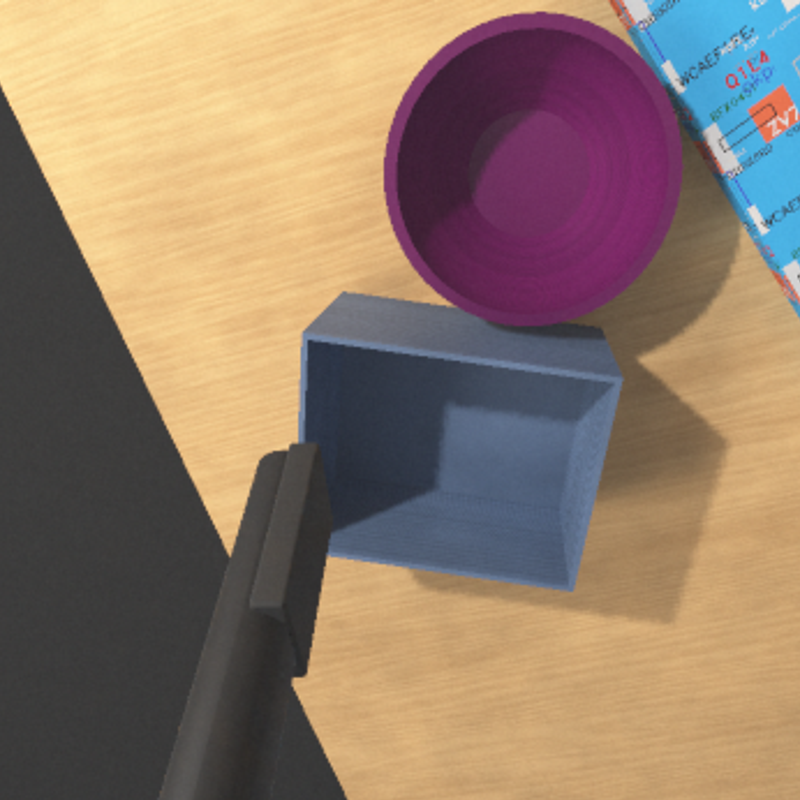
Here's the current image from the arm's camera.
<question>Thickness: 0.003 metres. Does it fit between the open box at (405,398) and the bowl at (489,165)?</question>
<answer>yes</answer>
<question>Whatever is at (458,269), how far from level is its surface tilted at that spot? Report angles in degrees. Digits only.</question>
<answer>59</answer>
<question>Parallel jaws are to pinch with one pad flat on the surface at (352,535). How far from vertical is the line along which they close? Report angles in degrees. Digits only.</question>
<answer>90</answer>
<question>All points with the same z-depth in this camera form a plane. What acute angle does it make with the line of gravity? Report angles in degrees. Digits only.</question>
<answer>67</answer>
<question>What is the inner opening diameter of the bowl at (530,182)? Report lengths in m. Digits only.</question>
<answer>0.100</answer>
